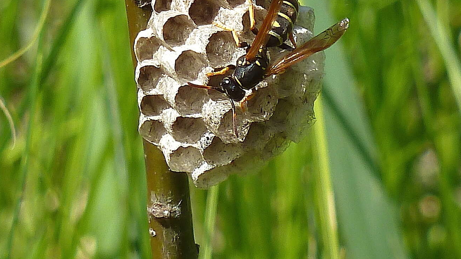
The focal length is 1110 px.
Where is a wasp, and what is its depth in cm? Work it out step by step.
Position in the image: (262, 44)
Endpoints: (222, 93), (346, 18)
Span in the image = √((346 - 222)² + (93 - 18)²) = 145 px
Actual span ≈ 2.1 cm
Depth = focal length · actual span / span in the image = 1110 · 2.1 / 145 = 16.1 cm
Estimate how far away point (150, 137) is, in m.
0.154
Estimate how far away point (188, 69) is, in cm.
15.6
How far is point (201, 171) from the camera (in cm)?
14.9
